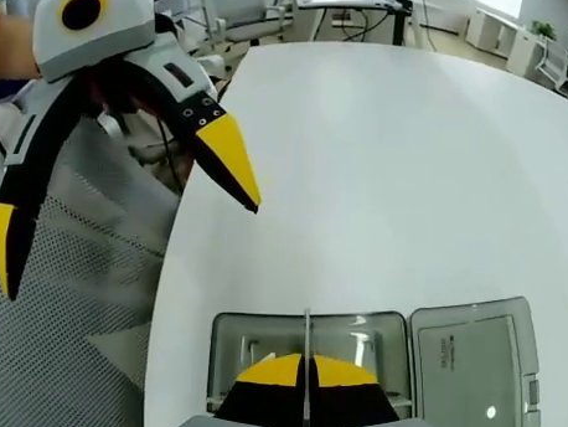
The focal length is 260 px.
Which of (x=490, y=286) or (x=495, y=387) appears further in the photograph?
(x=490, y=286)

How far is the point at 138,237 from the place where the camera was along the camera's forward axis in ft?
0.78

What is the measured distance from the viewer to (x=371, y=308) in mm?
184

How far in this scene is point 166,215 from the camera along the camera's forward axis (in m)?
0.27

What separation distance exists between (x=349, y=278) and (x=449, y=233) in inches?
4.35

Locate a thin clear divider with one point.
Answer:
[306, 327]

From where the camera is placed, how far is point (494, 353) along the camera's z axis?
4.81 inches

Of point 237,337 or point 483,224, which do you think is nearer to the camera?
point 237,337

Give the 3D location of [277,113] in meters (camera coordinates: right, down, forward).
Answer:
(-0.012, -0.142, 0.354)

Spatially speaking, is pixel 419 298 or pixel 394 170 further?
pixel 394 170

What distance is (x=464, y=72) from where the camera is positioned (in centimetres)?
44.0

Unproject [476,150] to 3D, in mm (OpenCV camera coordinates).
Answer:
(256, -93, 278)

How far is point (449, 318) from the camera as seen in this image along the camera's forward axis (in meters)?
0.14

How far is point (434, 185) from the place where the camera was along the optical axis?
248mm

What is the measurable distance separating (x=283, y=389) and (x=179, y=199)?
254mm

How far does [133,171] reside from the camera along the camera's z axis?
0.23m

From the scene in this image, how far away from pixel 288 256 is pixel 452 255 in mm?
149
